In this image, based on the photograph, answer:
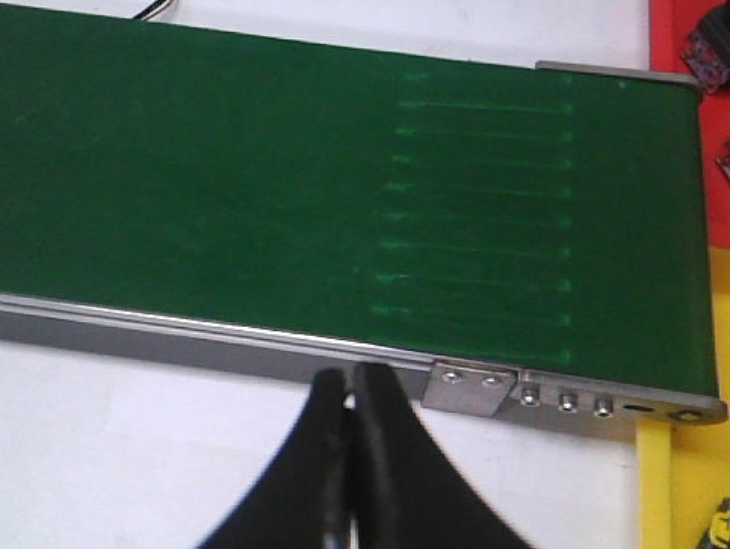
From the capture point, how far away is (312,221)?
1.045 feet

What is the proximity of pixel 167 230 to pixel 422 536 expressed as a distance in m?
0.263

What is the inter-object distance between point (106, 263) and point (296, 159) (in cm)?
9.3

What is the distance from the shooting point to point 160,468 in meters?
0.346

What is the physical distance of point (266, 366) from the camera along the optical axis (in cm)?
34.2

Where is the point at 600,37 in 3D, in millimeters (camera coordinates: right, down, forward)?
(143, -144, 448)

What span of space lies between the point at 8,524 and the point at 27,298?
106mm

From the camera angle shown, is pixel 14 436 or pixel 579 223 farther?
pixel 14 436

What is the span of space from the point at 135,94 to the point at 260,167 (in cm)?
7.2

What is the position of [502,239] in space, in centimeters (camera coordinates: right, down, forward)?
(5.8, -1.5, 31.7)

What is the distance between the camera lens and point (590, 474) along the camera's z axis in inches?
13.74

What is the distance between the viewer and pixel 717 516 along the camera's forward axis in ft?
1.025

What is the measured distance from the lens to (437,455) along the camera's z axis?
0.288ft

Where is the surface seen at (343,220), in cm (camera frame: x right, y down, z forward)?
(-0.9, -2.3, 31.9)

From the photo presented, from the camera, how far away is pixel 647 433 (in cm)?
32.6

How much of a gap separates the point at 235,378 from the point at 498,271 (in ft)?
0.455

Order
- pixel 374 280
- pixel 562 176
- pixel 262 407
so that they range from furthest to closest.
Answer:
pixel 262 407 → pixel 562 176 → pixel 374 280

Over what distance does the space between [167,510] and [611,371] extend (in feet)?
0.656

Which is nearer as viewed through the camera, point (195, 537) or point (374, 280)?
point (374, 280)

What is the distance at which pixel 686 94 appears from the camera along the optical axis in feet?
1.138

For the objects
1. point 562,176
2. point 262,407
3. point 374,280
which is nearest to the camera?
point 374,280

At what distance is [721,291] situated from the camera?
1.243 ft

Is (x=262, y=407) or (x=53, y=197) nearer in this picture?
(x=53, y=197)
